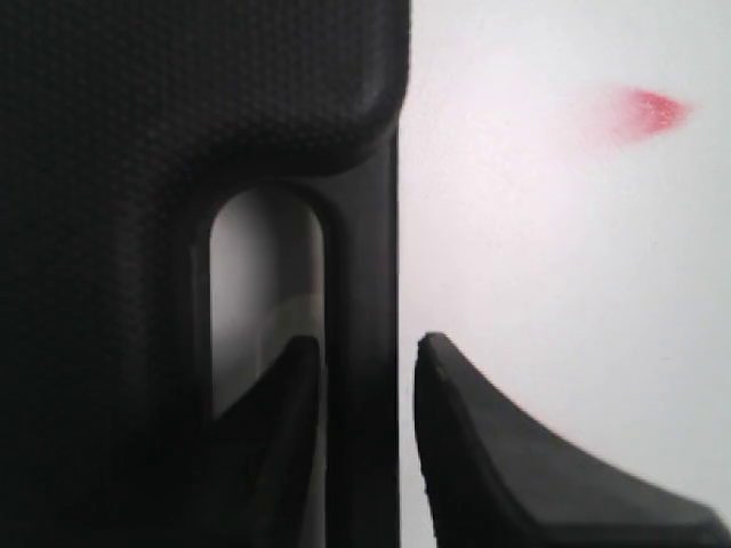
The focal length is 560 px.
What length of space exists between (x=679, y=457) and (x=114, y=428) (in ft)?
0.468

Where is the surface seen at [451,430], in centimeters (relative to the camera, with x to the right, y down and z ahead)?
(1.4, 2.8, 8.8)

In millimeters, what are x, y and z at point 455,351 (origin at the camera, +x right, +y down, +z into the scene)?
(18, 20, 108)

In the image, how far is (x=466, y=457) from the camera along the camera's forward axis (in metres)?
0.077

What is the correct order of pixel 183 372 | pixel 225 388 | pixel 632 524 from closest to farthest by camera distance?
1. pixel 632 524
2. pixel 183 372
3. pixel 225 388

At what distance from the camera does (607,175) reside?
0.143 meters

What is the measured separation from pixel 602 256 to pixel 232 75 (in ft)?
0.351

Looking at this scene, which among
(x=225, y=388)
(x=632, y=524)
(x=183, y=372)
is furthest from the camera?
(x=225, y=388)

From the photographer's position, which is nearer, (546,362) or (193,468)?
(193,468)

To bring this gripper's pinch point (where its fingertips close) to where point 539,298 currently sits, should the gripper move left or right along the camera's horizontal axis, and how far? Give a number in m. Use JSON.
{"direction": "right", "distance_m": 0.043}

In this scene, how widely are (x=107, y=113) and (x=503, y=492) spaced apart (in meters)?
0.069

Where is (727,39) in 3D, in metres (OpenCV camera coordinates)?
(0.093, -0.053, 0.144)

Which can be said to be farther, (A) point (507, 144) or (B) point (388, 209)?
(A) point (507, 144)

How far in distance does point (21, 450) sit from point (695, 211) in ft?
0.509

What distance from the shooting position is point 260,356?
133mm

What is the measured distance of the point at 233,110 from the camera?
0.078m

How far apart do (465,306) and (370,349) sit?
0.044 m

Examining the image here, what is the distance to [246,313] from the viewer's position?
132mm

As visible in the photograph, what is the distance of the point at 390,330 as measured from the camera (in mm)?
105

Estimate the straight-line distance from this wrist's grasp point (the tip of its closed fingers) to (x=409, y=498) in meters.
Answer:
0.040

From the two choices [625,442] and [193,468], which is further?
[625,442]

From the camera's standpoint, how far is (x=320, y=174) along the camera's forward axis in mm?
95

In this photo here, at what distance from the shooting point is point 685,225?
147 mm

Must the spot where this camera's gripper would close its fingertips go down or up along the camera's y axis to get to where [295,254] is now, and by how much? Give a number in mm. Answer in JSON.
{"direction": "up", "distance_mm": 31}

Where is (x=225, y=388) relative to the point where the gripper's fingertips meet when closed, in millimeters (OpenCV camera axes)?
(-34, 1, 13)

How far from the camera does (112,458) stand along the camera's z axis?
0.084 metres

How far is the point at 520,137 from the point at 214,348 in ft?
0.294
